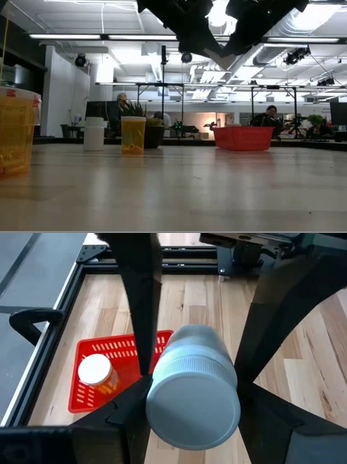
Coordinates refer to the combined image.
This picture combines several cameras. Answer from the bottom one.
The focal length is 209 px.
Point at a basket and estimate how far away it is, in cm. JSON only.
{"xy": [126, 364], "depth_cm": 36.0}
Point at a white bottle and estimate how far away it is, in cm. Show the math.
Position in the image: (193, 390)
Edges: (151, 387), (236, 387)
Apparent span = 236 − 151 = 85 px
Physical span ≈ 3.1 cm
Distance = focal length × physical span / apparent span = 209 × 3.1 / 85 = 7.6 cm
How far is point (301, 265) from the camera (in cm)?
8.4
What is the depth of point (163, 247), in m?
0.487
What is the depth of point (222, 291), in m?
0.438
